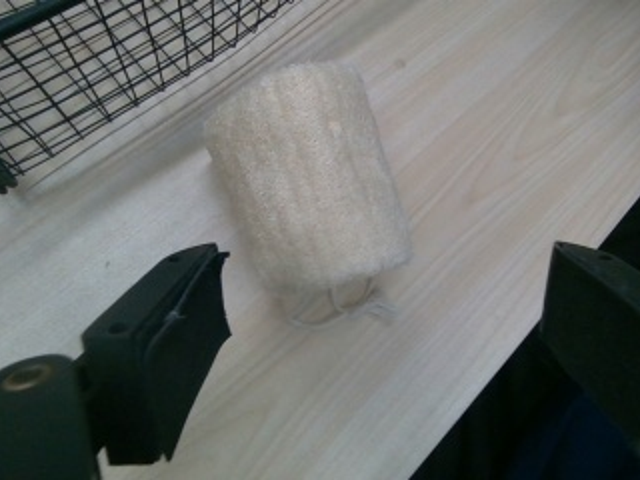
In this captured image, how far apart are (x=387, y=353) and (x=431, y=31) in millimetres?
176

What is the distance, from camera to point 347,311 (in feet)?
0.669

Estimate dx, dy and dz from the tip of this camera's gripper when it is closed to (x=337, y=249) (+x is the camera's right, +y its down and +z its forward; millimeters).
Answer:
(-10, -5, 34)

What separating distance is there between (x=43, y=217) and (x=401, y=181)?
0.161 m

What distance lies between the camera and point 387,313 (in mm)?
208

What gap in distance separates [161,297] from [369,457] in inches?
6.16

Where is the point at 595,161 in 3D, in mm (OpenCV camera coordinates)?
(164, -47, 249)

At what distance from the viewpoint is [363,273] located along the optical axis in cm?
15.0

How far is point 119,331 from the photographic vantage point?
0.069m

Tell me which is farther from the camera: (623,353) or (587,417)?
(587,417)

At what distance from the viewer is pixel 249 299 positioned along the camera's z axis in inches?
7.69

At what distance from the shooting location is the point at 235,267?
0.196 m

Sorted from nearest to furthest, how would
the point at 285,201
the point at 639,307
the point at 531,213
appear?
1. the point at 639,307
2. the point at 285,201
3. the point at 531,213

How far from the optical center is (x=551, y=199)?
23.8cm

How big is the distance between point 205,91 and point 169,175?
4.4cm

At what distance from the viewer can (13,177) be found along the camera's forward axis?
0.174 meters

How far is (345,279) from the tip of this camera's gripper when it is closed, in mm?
38

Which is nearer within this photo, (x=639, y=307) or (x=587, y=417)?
(x=639, y=307)

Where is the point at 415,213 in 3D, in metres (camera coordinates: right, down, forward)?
(0.048, -0.014, 0.219)

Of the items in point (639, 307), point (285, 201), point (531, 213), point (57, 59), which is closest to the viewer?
point (639, 307)

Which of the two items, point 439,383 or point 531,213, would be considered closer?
point 439,383

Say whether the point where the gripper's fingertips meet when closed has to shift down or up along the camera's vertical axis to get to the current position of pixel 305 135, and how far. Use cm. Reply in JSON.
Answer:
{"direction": "up", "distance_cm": 4.3}

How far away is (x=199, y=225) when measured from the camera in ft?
0.642

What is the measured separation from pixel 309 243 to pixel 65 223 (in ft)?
0.356

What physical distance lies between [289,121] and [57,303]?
0.120 metres

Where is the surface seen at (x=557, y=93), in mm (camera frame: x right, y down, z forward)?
(141, -88, 250)

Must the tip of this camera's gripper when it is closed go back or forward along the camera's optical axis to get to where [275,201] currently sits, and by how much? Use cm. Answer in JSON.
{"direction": "forward", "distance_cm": 3.7}
